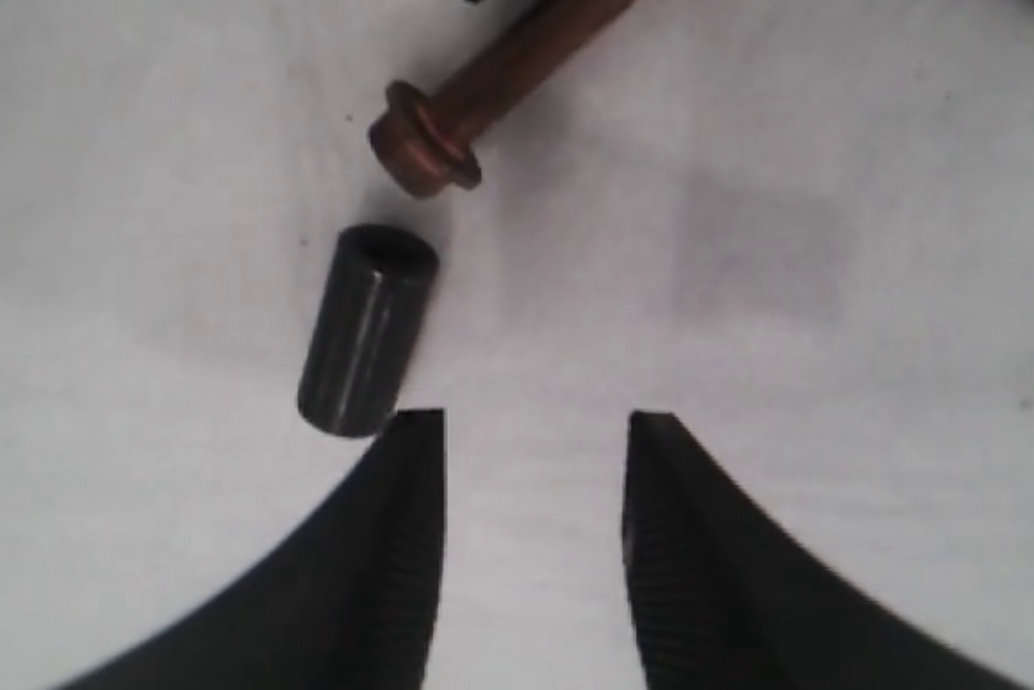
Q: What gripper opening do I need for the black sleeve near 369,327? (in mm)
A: 18 millimeters
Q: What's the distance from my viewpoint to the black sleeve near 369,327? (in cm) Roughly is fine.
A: 15 centimeters
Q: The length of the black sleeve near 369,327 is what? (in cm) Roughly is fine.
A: 4 centimeters
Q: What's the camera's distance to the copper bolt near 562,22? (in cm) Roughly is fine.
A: 13 centimeters
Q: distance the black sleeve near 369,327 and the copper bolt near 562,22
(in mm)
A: 60 millimeters
